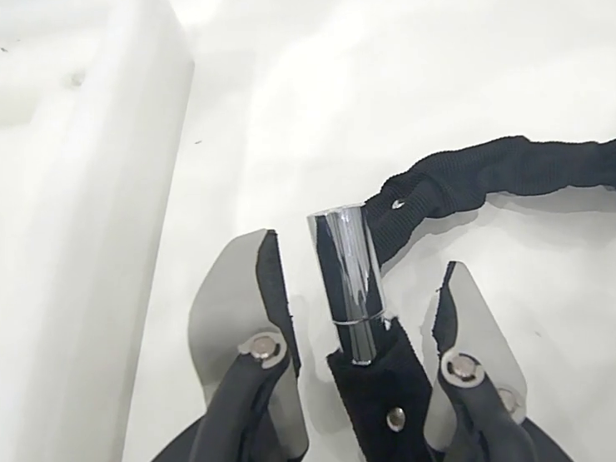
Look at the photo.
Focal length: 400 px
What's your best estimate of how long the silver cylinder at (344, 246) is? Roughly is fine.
0.05m
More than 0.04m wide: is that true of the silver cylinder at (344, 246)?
No
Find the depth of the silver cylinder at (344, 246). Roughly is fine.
0.11m
